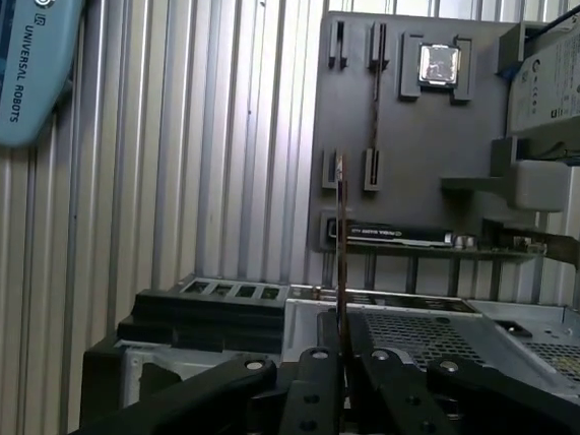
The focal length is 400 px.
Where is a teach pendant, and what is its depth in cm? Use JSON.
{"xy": [27, 45], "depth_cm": 31.9}
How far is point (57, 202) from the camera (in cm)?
36.4
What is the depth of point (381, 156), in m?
0.34
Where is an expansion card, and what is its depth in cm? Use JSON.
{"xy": [444, 238], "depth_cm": 29.2}
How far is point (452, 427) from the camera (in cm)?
7.9
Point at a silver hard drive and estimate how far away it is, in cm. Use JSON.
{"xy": [571, 75], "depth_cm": 27.2}
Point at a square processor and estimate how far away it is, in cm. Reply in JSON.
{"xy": [439, 65], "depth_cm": 34.4}
